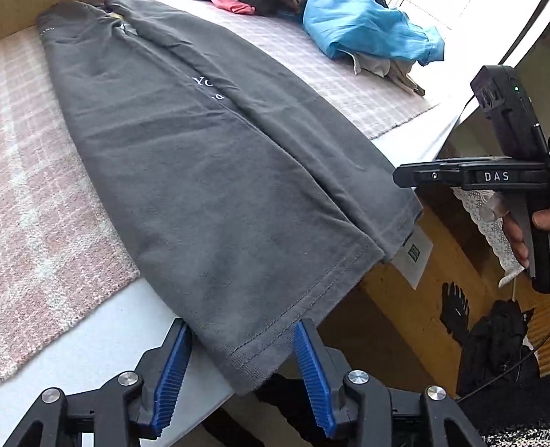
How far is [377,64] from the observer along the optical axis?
1.382 ft

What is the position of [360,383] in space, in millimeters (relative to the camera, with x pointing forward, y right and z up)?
(70, 28, -48)

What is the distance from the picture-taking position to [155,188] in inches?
6.03

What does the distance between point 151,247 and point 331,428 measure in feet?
0.389

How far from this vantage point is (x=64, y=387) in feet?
0.288

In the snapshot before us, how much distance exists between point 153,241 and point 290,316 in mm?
83

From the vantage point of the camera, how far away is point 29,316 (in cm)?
9.7

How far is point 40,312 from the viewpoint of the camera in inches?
3.99

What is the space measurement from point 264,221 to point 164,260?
0.064 m

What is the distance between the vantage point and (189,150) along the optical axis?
0.579 feet

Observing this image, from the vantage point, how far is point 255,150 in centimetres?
19.3

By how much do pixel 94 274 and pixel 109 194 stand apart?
50 millimetres

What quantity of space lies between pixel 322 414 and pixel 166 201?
135mm

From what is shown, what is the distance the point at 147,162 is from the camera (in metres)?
0.161

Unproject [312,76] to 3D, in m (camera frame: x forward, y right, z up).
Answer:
(0.346, 0.057, 0.208)

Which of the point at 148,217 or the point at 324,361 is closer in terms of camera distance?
the point at 324,361

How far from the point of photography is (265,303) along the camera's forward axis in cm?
13.7

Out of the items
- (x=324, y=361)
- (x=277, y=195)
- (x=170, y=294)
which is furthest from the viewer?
(x=277, y=195)

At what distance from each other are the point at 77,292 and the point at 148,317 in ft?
0.146

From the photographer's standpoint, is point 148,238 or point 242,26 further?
point 242,26

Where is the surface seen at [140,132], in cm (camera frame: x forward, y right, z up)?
(17.2, -9.4, 6.8)

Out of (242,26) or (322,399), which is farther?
(242,26)

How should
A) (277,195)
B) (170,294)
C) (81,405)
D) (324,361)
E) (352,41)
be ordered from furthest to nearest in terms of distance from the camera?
(352,41) → (277,195) → (170,294) → (324,361) → (81,405)
